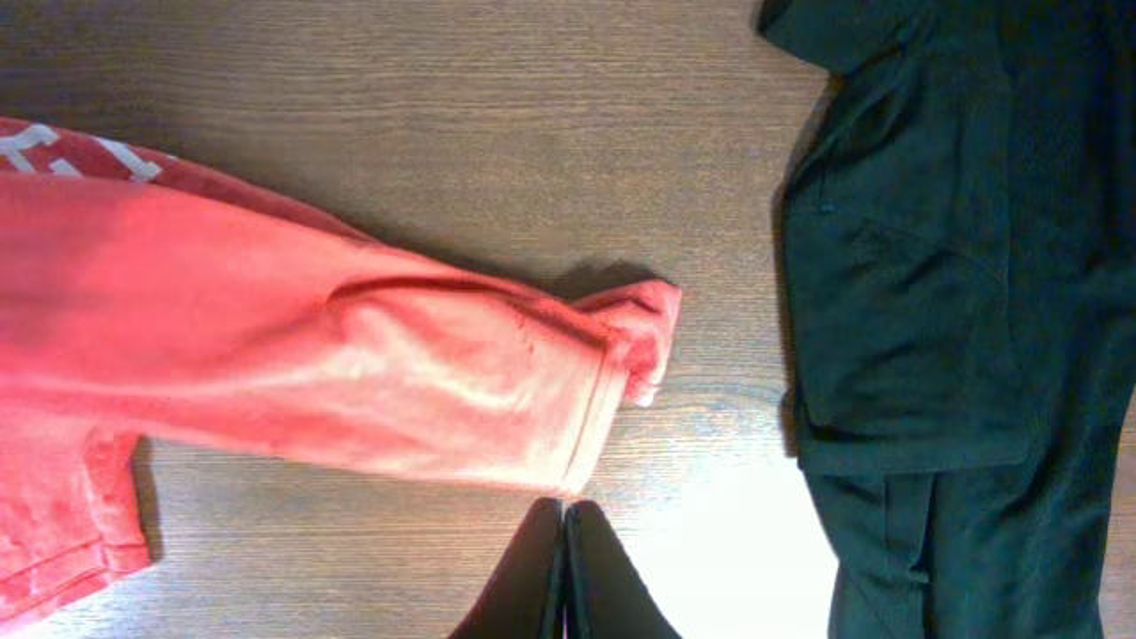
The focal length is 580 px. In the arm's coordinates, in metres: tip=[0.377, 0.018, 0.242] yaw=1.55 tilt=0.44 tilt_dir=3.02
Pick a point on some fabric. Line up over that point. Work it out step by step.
Fabric: pixel (219, 325)
Spot straight below the gripper: (546, 389)
Error right in the picture ≈ -0.155 m
Error up in the picture ≈ 0.031 m
Picture right, in the arm's axes = (cos(yaw), sin(yaw)) = (cos(1.55), sin(1.55)) = (0.021, 1.000)
Picture up, in the arm's axes = (-sin(yaw), cos(yaw)) = (-1.000, 0.021)
Move = error right × picture right + error up × picture up = -0.155 × (0.021, 1.000) + 0.031 × (-1.000, 0.021) = (-0.034, -0.154) m
Goal = tip + move = (0.377, 0.018) + (-0.034, -0.154) = (0.343, -0.136) m
Distance to move = √((-0.034)² + (-0.154)²) = 0.158 m
Lined up before moving (within 0.02 m)? 0.158 ≥ 0.02, so no
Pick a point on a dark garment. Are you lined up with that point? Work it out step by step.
Dark garment: pixel (961, 196)
Spot straight below the gripper: (546, 389)
Error right in the picture ≈ 0.246 m
Error up in the picture ≈ 0.110 m
Picture right, in the arm's axes = (cos(yaw), sin(yaw)) = (cos(1.55), sin(1.55)) = (0.021, 1.000)
Picture up, in the arm's axes = (-sin(yaw), cos(yaw)) = (-1.000, 0.021)
Move = error right × picture right + error up × picture up = 0.246 × (0.021, 1.000) + 0.110 × (-1.000, 0.021) = (-0.105, 0.248) m
Goal = tip + move = (0.377, 0.018) + (-0.105, 0.248) = (0.272, 0.266) m
Distance to move = √((-0.105)² + 0.248²) = 0.269 m
Lined up (within 0.02 m)? 0.269 ≥ 0.02, so no
